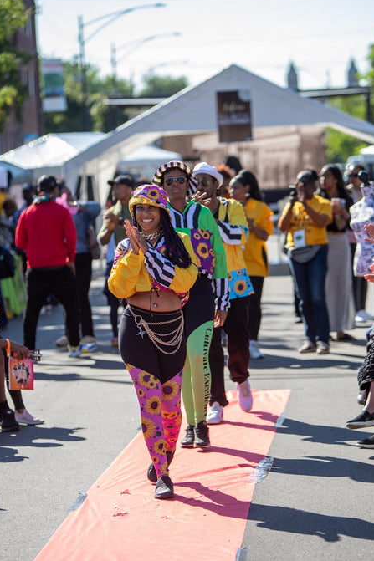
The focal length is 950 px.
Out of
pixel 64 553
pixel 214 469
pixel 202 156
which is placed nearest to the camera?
pixel 64 553

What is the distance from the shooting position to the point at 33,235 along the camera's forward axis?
10580 mm

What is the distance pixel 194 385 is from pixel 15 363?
1.84m

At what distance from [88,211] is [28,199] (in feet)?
12.9

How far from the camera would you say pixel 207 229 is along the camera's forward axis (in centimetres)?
670

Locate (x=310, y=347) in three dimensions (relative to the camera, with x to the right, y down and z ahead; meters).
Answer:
(1.49, 0.81, 11.46)

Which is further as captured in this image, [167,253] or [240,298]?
[240,298]

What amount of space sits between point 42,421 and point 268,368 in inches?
126

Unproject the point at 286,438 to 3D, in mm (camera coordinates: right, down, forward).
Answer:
(774, 1230, 7392)

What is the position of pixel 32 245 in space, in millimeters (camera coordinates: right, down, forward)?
(-1729, -392, 10595)

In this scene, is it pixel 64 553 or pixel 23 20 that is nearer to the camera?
pixel 64 553

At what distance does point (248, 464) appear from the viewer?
6.59 metres

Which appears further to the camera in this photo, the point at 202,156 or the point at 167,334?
the point at 202,156

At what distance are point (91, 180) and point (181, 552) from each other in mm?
21354

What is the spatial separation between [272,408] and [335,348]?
11.1ft

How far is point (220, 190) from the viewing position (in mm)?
8942

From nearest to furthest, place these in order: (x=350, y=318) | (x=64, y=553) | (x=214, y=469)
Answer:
(x=64, y=553)
(x=214, y=469)
(x=350, y=318)

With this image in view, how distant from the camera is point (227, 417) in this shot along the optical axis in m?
8.19

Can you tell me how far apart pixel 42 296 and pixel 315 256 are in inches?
127

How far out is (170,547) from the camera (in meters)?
4.98

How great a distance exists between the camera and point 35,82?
170 ft

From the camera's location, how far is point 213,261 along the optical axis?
685cm

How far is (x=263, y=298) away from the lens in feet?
60.4
